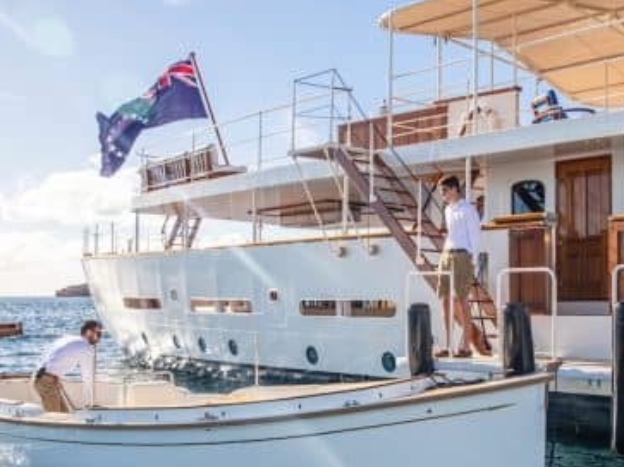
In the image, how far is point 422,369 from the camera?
8.17 metres

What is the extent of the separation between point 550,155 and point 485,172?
1202 mm

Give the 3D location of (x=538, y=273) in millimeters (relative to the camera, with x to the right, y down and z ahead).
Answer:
(3065, 547, 11093)

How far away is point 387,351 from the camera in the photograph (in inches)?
501

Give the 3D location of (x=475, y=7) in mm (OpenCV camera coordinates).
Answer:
(2274, -3152, 11548)

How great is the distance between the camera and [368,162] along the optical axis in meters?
13.4

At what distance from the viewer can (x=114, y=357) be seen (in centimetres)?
2400

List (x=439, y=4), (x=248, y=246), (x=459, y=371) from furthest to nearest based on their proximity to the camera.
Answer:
(x=248, y=246) > (x=439, y=4) > (x=459, y=371)

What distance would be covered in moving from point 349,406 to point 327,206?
10940 millimetres

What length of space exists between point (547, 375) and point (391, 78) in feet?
26.6

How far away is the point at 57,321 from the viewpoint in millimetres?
65086

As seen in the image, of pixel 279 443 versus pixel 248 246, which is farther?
pixel 248 246

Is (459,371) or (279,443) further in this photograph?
(459,371)

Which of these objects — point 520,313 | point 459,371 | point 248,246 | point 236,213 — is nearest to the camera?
point 520,313

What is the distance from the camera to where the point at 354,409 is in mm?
7175

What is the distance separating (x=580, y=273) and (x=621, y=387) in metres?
3.87

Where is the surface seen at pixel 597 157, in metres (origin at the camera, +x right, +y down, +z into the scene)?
(4.00, -1.08, 11.45)

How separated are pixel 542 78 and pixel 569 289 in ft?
21.0

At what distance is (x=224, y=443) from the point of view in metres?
7.80

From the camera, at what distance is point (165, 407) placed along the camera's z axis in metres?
8.16

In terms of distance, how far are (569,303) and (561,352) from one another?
130 cm

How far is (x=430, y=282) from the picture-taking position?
473 inches

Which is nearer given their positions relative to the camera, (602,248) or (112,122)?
(602,248)
